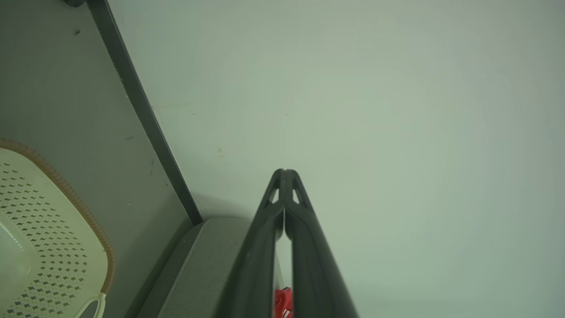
From the look of it, the point at [217, 287] is 56.2 cm from the camera.
From the viewpoint of this photo, the point at [306, 89] is 53.1 cm away.
The camera is separated from the point at [201, 205] by 82.0 cm.
A string stretched from the point at [201, 205] to the point at [306, 89] would measure 58.4 cm.
The point at [157, 272] appears at a camera distance of 68.1 cm.
